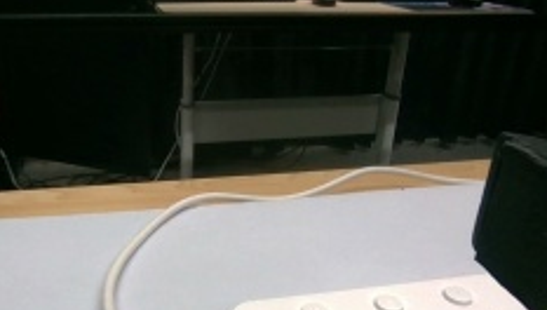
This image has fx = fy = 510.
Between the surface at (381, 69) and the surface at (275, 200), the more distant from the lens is the surface at (381, 69).
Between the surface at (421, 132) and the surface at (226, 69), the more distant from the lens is the surface at (421, 132).
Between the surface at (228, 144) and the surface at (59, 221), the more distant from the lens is the surface at (228, 144).
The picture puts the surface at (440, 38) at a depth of 2.7 m.
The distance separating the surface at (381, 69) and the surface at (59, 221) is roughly 2.4 m.
